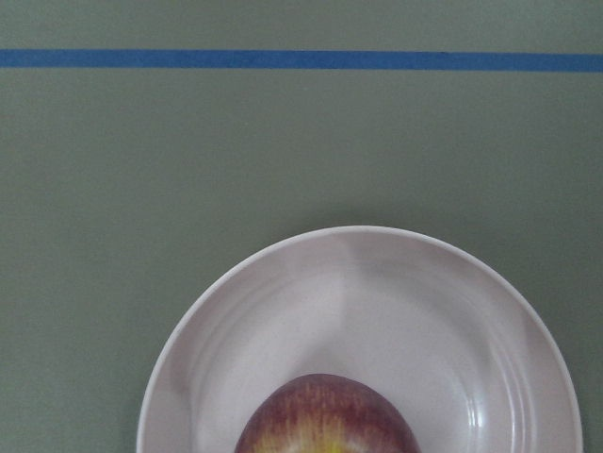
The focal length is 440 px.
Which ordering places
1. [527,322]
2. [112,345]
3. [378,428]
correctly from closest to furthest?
[378,428] → [527,322] → [112,345]

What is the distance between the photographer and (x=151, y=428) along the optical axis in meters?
0.201

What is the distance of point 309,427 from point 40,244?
170mm

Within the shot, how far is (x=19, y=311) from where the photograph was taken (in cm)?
22.7

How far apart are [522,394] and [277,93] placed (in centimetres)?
19.7

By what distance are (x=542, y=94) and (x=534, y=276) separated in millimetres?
98

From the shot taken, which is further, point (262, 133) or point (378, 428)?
point (262, 133)

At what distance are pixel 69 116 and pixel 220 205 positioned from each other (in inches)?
3.72

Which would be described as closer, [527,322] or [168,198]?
[527,322]

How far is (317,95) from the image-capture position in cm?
23.5

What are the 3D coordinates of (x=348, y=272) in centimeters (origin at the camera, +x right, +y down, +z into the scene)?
(2.3, 2.2, 21.9)

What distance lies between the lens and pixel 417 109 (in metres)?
0.235

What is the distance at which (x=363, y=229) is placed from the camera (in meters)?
0.204

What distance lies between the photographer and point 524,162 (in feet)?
0.766

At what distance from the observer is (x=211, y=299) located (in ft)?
0.663

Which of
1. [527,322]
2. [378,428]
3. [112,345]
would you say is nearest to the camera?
[378,428]

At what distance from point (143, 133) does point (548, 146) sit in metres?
0.217

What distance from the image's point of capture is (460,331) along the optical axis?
0.220 m

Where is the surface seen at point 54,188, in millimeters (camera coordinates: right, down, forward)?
(-131, -21, 231)

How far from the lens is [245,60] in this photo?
0.236 m

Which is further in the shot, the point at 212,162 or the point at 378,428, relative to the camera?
the point at 212,162

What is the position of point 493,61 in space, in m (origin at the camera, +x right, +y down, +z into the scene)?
(0.104, -0.090, 0.237)

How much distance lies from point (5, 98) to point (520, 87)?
27.8 cm
